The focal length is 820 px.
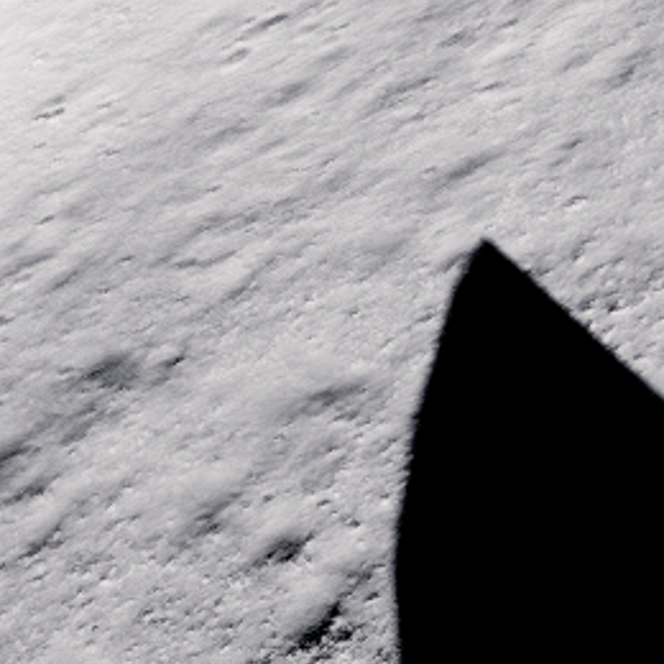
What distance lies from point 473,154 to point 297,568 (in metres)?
6.44

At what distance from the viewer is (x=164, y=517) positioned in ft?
29.2

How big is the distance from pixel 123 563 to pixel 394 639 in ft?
11.4

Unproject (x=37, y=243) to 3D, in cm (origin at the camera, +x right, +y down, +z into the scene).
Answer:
(-505, -144, 1581)

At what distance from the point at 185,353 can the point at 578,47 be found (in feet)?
23.5

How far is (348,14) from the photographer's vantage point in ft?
54.0

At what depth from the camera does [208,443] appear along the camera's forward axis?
9.51 m

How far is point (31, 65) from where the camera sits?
2137 cm

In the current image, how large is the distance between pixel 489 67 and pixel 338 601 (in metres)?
9.11

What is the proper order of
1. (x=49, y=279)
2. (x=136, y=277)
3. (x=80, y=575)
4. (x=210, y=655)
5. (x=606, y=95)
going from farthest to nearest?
(x=49, y=279) > (x=136, y=277) > (x=606, y=95) > (x=80, y=575) > (x=210, y=655)

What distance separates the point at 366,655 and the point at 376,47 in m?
11.6

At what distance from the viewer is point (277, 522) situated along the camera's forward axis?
316 inches

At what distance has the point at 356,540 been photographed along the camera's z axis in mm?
7349

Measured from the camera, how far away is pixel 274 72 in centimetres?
1618

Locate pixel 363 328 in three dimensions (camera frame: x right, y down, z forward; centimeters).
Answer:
(44, 0, 973)

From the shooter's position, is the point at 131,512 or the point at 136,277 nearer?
the point at 131,512

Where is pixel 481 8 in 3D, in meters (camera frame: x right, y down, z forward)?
(2.66, -5.42, 14.34)

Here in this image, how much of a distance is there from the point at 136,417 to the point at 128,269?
3751 mm

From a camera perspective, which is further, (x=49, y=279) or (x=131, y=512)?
(x=49, y=279)

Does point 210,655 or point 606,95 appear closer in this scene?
point 210,655

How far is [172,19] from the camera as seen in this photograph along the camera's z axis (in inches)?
778

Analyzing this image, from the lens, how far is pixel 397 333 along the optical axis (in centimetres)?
936

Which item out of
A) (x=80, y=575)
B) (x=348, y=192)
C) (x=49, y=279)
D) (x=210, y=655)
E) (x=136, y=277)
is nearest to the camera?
(x=210, y=655)
